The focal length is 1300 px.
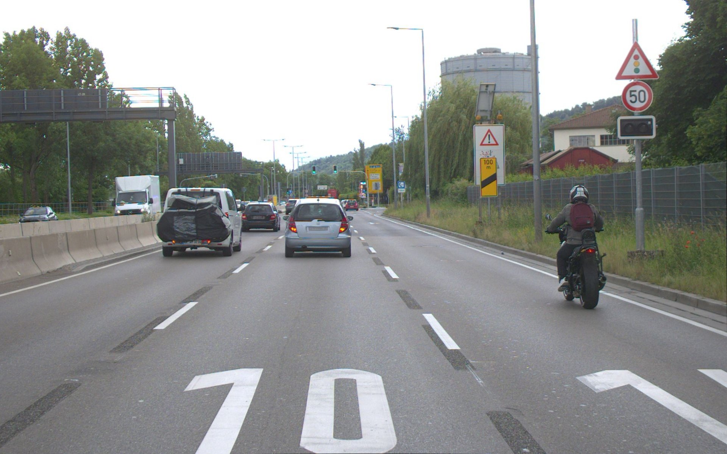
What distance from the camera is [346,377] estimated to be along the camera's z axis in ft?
36.4

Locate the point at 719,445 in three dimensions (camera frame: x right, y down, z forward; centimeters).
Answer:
(225, 139, 814)

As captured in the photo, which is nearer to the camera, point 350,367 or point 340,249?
point 350,367

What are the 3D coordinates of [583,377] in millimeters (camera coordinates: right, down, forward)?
(1880, 1306, 10982)

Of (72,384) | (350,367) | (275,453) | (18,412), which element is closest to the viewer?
(275,453)

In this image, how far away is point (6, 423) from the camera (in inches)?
345

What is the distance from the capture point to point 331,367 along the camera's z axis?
38.1 feet

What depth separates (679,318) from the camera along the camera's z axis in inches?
652

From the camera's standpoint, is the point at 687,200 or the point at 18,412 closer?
the point at 18,412

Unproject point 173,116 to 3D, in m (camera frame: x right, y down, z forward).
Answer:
(-8.96, -5.05, 62.09)

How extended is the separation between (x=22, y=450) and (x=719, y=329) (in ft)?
31.9

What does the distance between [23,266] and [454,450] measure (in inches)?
713

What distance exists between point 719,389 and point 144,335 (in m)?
6.60

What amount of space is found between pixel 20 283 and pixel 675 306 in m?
11.8

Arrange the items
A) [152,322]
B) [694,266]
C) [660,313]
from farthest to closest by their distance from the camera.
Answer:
[694,266]
[660,313]
[152,322]

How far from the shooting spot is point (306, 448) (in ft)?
26.5

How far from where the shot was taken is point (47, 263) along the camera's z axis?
26.2m

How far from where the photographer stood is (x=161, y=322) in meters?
16.0

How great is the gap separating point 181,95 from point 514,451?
56.0 metres

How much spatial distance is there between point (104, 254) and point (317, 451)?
82.3 feet

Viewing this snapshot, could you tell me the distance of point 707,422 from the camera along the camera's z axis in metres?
8.91

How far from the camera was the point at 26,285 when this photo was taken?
22963 mm

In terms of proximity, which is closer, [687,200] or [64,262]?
[64,262]
